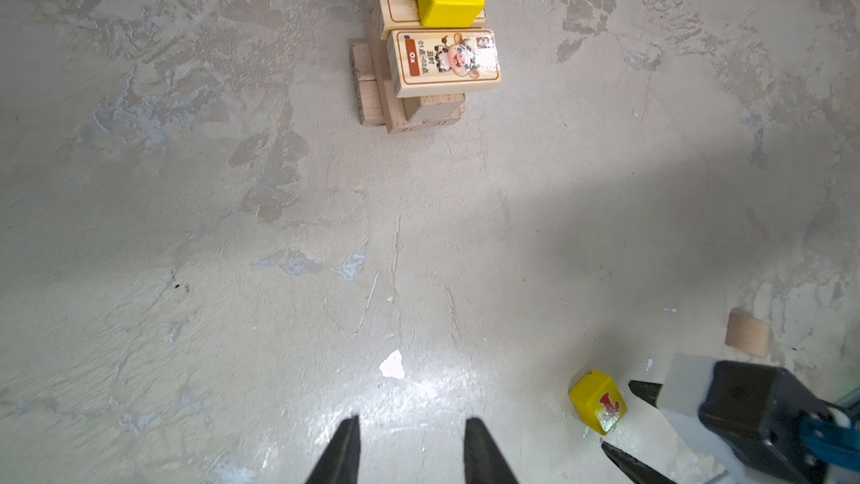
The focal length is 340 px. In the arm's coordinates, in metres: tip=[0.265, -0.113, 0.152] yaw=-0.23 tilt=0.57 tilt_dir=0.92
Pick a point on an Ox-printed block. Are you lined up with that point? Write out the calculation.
Ox-printed block: pixel (444, 62)
Going straight down, the gripper lands at: (354, 299)
Error right in the picture: about 0.039 m
Error up in the picture: about 0.127 m
Picture right, in the arm's axes = (cos(yaw), sin(yaw)) = (cos(-0.23), sin(-0.23)) = (0.974, -0.228)
Picture up, in the arm's axes = (-sin(yaw), cos(yaw)) = (0.228, 0.974)
Move = error right * picture right + error up * picture up = 0.039 * (0.974, -0.228) + 0.127 * (0.228, 0.974) = (0.067, 0.115) m
New position = tip + move = (0.265, -0.113) + (0.067, 0.115) = (0.332, 0.002) m
Length of the move = sqrt(0.067^2 + 0.115^2) = 0.133 m
Lined up (within 0.02 m)? 0.133 >= 0.02, so no
